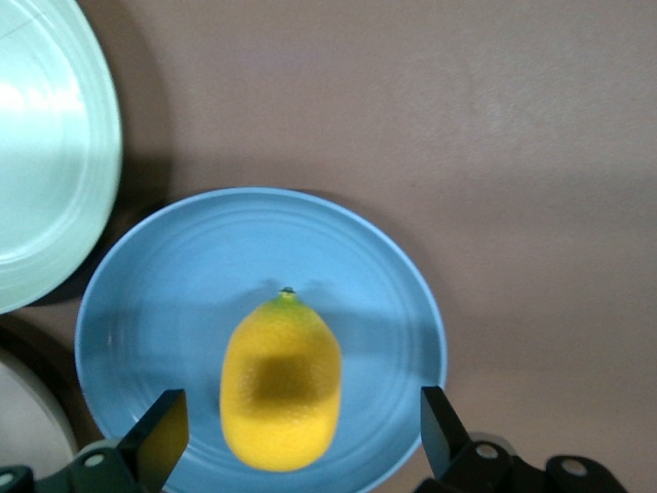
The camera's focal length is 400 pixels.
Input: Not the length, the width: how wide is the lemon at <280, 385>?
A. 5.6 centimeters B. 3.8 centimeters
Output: A. 5.6 centimeters
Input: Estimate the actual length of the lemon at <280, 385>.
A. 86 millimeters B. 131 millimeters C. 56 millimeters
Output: A. 86 millimeters
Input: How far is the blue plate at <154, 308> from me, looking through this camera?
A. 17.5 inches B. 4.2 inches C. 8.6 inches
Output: C. 8.6 inches
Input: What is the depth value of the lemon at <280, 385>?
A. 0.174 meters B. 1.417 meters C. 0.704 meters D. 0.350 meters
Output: A. 0.174 meters
